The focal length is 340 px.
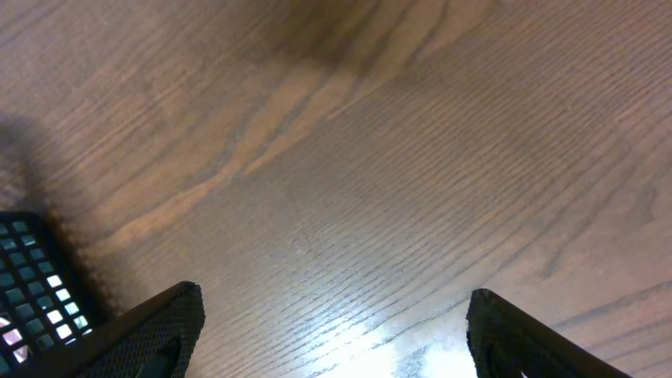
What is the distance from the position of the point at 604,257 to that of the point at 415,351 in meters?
0.150

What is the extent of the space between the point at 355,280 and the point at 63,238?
0.242 m

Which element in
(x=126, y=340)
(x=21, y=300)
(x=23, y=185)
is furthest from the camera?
(x=23, y=185)

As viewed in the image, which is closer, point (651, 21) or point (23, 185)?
point (651, 21)

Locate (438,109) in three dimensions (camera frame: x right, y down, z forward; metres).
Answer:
(0.075, -0.056, 0.243)

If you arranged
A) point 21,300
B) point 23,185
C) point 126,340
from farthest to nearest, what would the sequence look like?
point 23,185 > point 21,300 > point 126,340

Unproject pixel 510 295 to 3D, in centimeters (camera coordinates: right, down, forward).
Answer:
(12.9, 7.9, 24.6)

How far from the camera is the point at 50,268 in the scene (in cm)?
25.7

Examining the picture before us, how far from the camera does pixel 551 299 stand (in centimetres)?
24.3

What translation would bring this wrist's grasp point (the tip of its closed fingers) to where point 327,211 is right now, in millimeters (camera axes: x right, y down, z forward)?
(-4, -17, 161)

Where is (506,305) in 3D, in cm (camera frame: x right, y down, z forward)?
(4.0, 2.7, 7.8)

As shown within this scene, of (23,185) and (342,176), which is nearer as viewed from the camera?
(342,176)

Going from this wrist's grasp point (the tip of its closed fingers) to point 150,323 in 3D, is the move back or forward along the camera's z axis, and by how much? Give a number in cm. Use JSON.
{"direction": "back", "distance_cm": 2.4}

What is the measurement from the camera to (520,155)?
0.239 m

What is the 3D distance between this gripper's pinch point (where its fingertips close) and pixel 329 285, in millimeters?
169

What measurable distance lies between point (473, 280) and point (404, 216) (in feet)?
0.224

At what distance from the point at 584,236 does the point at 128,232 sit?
0.344 m

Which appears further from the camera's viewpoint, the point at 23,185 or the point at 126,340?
the point at 23,185

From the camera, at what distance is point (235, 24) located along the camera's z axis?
0.253 meters

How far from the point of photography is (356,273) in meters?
0.256

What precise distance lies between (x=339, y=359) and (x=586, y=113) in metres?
0.252

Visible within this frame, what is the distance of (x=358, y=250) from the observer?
0.255 m

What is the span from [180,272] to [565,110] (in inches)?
12.21

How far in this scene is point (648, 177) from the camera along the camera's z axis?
231 millimetres

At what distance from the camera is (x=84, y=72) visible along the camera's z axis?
26.8 cm

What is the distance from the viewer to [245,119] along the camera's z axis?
0.844 feet

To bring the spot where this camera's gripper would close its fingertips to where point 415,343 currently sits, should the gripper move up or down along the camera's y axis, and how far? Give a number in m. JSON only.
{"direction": "down", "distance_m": 0.083}
